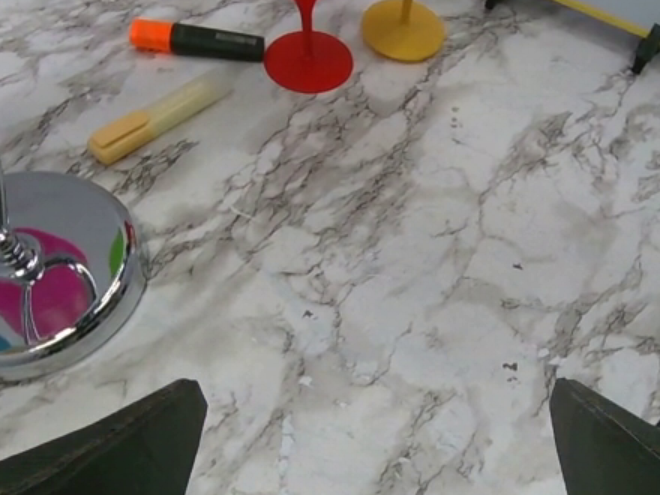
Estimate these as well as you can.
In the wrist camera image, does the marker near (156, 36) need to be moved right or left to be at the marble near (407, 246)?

right

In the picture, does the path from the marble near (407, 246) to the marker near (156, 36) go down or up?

up

